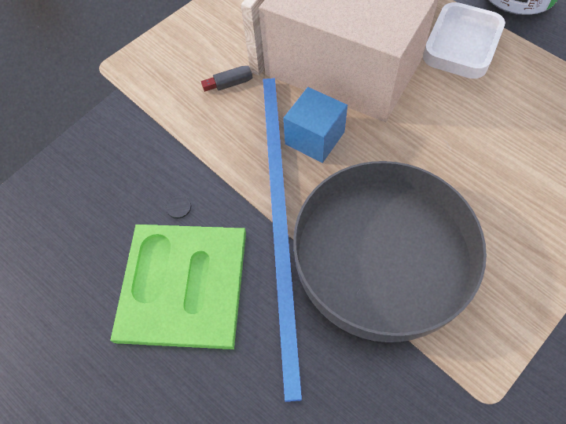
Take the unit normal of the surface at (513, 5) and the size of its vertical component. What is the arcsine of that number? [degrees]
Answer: about 0 degrees
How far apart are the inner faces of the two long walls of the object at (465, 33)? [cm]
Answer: about 4.9 centimeters
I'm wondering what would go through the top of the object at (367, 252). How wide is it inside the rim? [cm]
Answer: about 12.9 centimeters
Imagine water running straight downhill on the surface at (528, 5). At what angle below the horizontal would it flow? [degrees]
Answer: about 90 degrees
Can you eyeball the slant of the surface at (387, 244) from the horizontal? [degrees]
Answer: about 0 degrees
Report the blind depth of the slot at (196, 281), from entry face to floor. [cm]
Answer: about 0.5 centimeters
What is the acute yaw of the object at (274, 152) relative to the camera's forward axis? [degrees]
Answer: about 0 degrees
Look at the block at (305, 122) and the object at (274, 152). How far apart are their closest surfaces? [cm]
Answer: about 0.4 centimeters
